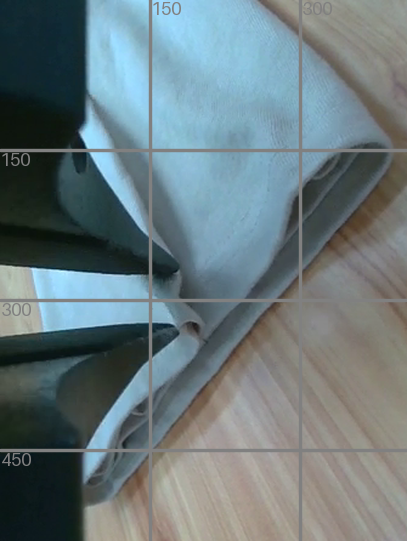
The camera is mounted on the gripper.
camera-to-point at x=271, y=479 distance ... 13 cm.
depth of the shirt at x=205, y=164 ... 16 cm.
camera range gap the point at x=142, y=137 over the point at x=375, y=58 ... 9 cm.
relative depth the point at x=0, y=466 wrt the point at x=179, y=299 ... -12 cm.
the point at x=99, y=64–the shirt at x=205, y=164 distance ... 11 cm.
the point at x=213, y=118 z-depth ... 16 cm.
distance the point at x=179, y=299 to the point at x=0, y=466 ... 12 cm.
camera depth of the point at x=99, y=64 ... 24 cm.
